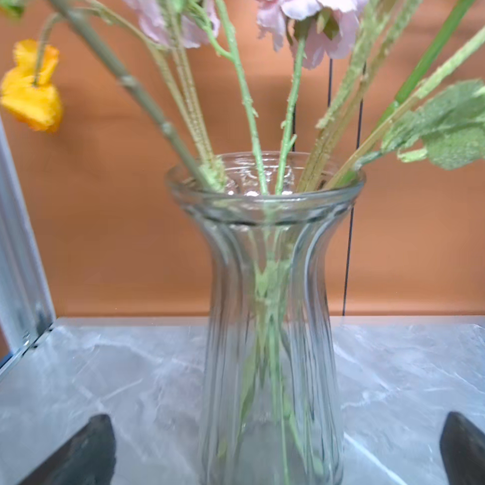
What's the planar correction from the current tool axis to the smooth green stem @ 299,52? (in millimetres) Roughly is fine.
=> right: 16; up: 92
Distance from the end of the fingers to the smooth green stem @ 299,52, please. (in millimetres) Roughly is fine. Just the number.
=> 202
